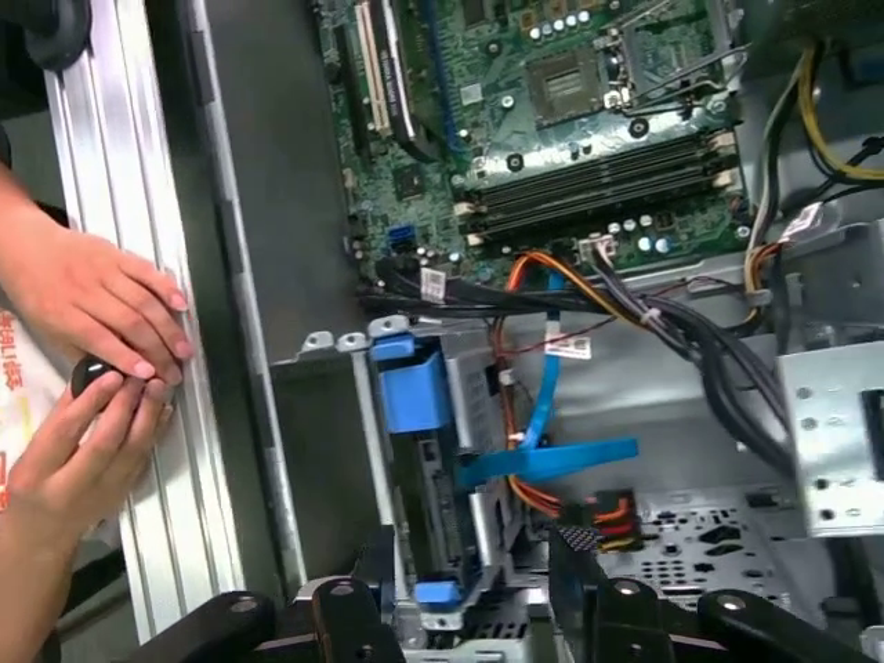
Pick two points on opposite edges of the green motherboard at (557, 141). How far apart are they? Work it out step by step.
Physical span ≈ 24.9 cm
Endpoints: (339, 141), (734, 141)
Apparent span = 734 - 339 = 395 px
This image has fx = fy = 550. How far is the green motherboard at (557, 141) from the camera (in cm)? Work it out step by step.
Distance from the camera = focal length × physical span / apparent span = 550 × 24.9 / 395 = 34.7 cm
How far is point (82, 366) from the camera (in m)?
0.425
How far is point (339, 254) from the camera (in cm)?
35.3
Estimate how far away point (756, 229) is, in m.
0.295
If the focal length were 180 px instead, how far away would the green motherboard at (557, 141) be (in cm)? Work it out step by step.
Distance from the camera = focal length × physical span / apparent span = 180 × 24.9 / 395 = 11.3 cm
